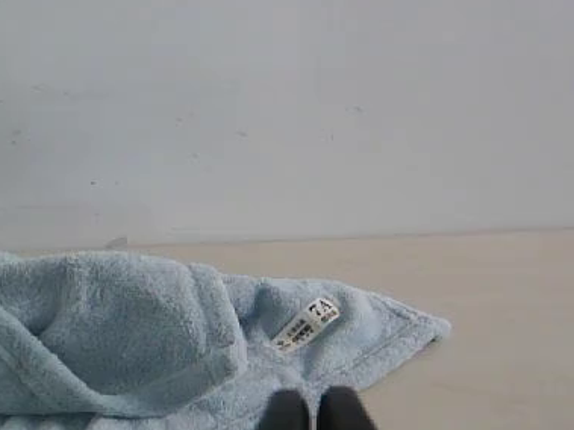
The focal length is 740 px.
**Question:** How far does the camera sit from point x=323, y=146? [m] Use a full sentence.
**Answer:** Looking through the camera, point x=323, y=146 is about 0.65 m away.

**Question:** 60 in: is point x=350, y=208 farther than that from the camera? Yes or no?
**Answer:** no

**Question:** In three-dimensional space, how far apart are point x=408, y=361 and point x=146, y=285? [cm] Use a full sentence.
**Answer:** The straight-line distance between point x=408, y=361 and point x=146, y=285 is 18 cm.

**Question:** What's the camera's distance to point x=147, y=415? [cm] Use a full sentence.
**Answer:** Point x=147, y=415 sits 45 cm from the camera.

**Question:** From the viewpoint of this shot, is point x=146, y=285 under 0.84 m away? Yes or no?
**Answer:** yes

